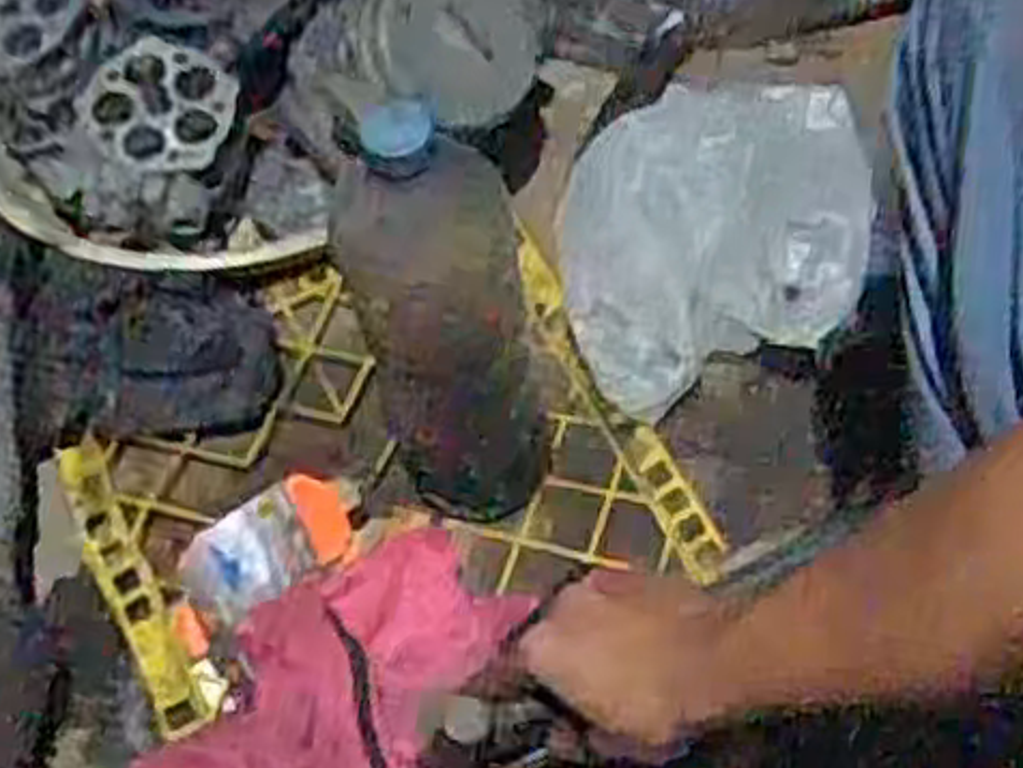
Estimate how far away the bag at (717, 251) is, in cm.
93.1
